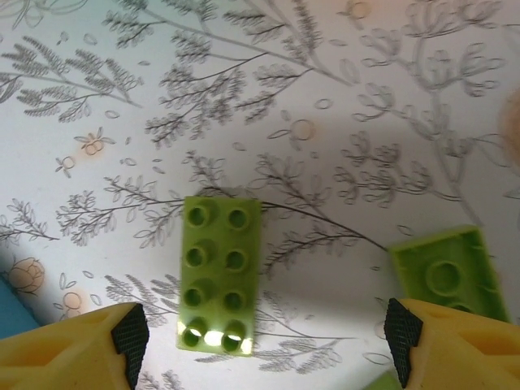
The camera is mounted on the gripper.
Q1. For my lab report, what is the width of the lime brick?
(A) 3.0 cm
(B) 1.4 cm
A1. (A) 3.0 cm

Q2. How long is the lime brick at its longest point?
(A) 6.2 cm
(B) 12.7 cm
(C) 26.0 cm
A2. (A) 6.2 cm

